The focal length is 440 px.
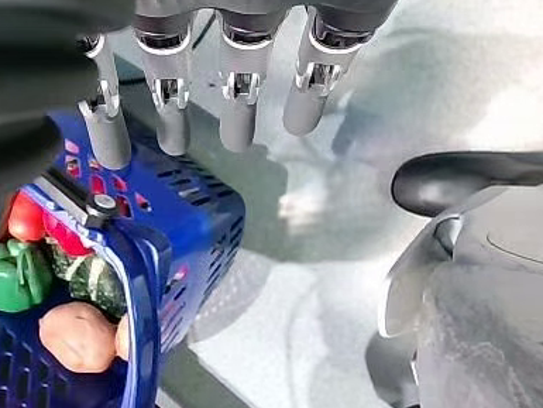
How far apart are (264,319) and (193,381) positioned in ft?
0.57

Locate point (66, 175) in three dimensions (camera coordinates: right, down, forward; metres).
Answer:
(-0.119, -0.017, 0.251)

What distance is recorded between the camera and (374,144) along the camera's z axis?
1.850ft

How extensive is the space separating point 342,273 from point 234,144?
443mm

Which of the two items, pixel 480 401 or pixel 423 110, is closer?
pixel 480 401

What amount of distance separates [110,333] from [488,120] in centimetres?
46.4

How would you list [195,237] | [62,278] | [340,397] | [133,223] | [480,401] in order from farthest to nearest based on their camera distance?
1. [340,397]
2. [62,278]
3. [195,237]
4. [133,223]
5. [480,401]

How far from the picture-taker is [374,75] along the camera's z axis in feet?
1.80

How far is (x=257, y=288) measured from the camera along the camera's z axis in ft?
2.10

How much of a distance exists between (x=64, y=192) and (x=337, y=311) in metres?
0.46

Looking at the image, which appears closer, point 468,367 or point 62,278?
point 468,367

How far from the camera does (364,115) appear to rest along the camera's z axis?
0.56 m

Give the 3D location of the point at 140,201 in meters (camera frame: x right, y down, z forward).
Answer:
(-0.109, -0.003, 0.364)

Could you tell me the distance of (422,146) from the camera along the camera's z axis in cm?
55.4

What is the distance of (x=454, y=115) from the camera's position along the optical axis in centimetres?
54.0

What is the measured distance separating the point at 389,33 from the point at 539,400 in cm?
48.7

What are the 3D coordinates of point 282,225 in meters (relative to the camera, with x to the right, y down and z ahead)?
(0.014, 0.029, 0.610)

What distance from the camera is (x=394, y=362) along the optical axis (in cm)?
61.7

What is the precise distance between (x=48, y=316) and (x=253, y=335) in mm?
308

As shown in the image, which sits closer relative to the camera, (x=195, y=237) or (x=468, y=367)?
(x=468, y=367)

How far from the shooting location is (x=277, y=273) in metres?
0.63

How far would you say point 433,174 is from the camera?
1.729 ft

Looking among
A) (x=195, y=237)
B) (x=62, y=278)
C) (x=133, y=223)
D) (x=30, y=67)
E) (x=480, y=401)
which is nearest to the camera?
(x=30, y=67)
